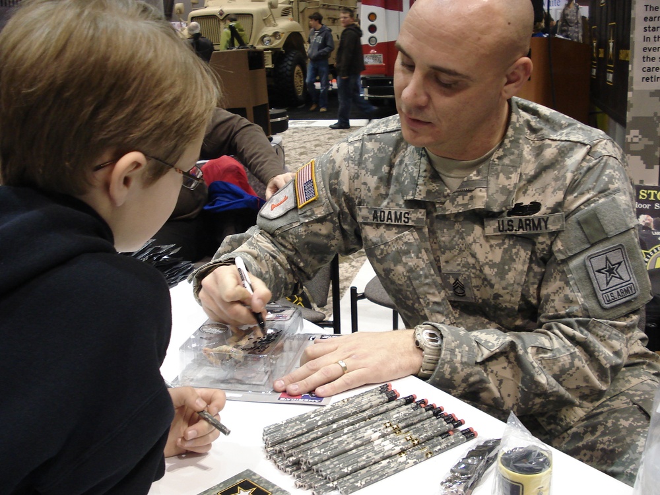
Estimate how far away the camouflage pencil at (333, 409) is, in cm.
113.6
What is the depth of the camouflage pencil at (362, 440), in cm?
103.6
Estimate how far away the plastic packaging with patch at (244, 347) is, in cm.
132.2
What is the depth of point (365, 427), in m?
1.062
